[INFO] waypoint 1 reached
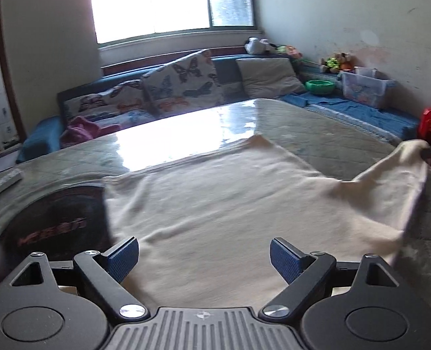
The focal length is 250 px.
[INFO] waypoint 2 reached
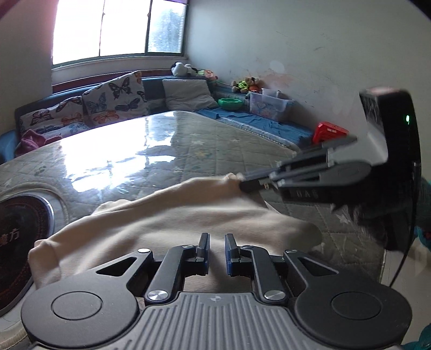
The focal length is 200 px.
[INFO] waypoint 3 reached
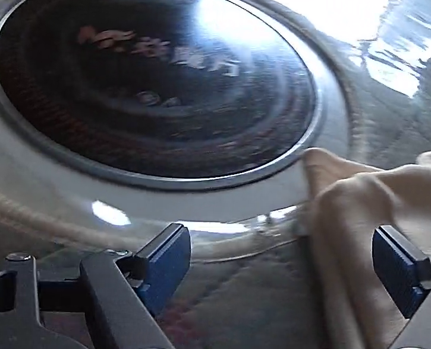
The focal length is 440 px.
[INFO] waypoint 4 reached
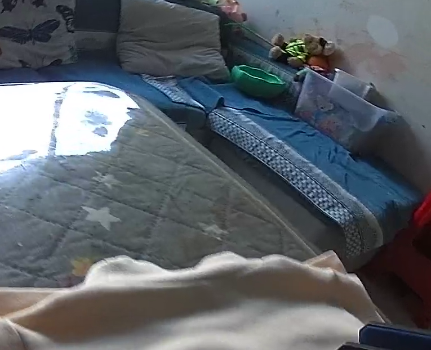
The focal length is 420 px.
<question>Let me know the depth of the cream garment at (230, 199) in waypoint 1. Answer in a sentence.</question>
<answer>The cream garment at (230, 199) in waypoint 1 sits about 0.295 m away.</answer>
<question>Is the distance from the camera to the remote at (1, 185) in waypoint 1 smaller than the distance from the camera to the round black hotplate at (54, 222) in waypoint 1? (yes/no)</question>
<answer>No.</answer>
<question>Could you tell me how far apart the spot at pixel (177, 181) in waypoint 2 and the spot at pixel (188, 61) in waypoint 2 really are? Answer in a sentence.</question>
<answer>It's about 3.133 m.</answer>
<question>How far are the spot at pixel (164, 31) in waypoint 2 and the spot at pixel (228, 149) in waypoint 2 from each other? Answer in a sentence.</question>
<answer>I'd say 3.032 m.</answer>
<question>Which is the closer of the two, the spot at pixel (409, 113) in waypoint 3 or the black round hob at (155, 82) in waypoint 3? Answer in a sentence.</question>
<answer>The black round hob at (155, 82) in waypoint 3 is nearer.</answer>
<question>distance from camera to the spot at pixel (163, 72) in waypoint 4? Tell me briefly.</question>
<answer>Close to 1.922 m.</answer>
